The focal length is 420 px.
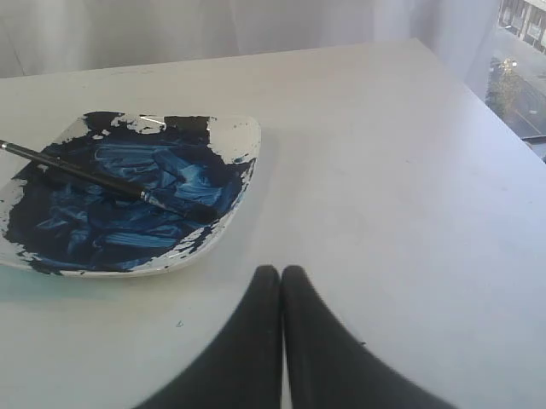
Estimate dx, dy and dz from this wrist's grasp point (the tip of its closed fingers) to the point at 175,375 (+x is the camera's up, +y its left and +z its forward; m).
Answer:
(-0.082, 0.061, 0.139)

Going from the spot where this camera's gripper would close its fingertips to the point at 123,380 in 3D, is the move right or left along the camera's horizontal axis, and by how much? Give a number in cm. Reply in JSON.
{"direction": "left", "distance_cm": 9.3}

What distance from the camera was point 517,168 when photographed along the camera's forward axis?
39.4cm

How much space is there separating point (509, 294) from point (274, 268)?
161 millimetres

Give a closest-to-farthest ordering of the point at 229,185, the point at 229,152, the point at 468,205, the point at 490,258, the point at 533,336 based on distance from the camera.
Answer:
the point at 533,336, the point at 490,258, the point at 468,205, the point at 229,185, the point at 229,152

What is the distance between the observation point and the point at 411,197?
37.3 cm

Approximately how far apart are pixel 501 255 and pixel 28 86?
686 mm

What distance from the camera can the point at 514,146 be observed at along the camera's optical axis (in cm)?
42.4

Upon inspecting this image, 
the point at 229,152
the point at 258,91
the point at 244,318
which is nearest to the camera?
the point at 244,318

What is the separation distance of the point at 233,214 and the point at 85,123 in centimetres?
25.3

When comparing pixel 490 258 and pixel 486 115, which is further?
pixel 486 115

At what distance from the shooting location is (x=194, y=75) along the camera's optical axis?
0.65m

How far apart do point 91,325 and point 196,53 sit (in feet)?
1.90

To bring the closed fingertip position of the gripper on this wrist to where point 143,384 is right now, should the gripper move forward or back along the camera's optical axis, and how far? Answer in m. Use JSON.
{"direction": "forward", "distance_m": 0.136}

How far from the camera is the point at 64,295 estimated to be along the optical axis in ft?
1.04

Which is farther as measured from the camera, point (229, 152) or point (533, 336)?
point (229, 152)

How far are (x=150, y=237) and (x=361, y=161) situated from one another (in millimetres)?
215

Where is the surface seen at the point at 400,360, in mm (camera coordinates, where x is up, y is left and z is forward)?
(-105, -77, 254)

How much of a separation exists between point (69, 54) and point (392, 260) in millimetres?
706

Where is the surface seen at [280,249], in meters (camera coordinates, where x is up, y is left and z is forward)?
(-0.051, -0.006, 0.336)

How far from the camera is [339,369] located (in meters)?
0.07

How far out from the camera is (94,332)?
0.29 meters

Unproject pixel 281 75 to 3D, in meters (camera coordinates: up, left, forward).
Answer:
(0.163, -0.014, 0.619)

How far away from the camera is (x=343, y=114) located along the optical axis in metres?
0.51

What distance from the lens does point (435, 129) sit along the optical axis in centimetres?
46.2

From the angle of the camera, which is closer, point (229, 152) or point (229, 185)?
point (229, 185)

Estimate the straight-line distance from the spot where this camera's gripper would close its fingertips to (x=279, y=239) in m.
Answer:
0.23
